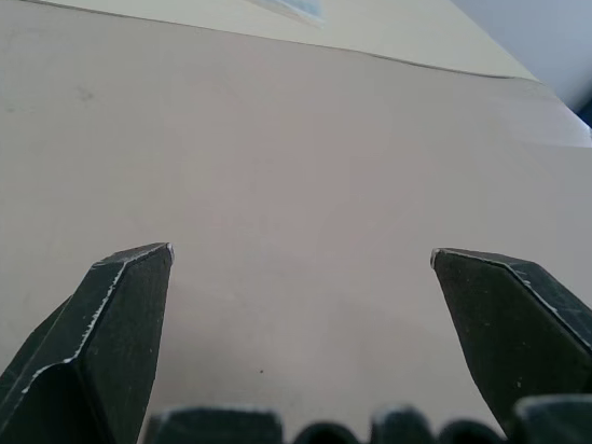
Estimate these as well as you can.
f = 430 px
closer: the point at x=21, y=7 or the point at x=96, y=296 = point at x=96, y=296
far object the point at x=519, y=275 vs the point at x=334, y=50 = point at x=334, y=50
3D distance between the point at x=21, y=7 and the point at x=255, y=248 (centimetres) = 17.5
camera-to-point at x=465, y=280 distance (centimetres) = 8.9
